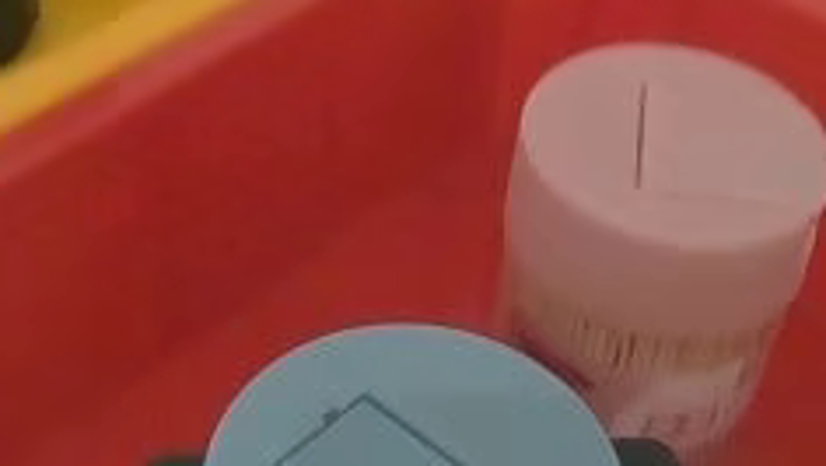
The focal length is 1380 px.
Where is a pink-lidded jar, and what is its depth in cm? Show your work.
Pixel: (673, 169)
Edges: (511, 183), (789, 307)
Span in pixels = √((789 − 511)² + (307 − 183)²) = 304 px
Physical span ≈ 4.6 cm
Depth = focal length × physical span ÷ span in pixels = 1380 × 4.6 ÷ 304 = 20.9 cm
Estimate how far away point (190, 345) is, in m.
0.28
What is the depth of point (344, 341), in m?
0.18
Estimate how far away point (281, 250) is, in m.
0.29
